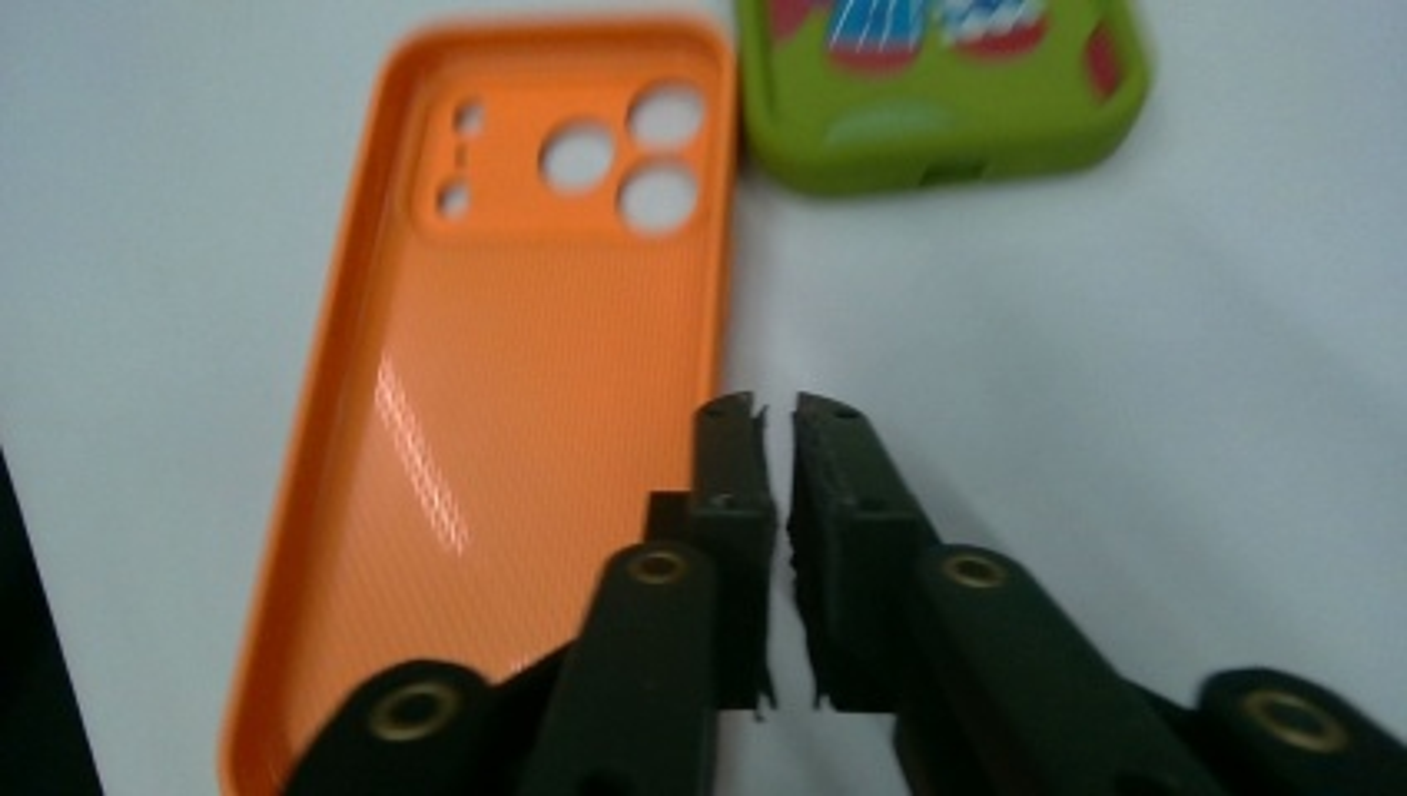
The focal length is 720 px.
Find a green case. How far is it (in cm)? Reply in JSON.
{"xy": [907, 91], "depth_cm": 13.5}
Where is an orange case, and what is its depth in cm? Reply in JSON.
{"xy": [516, 356], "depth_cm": 13.9}
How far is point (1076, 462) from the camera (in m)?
0.121
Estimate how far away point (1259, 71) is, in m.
0.138
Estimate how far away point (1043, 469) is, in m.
0.121
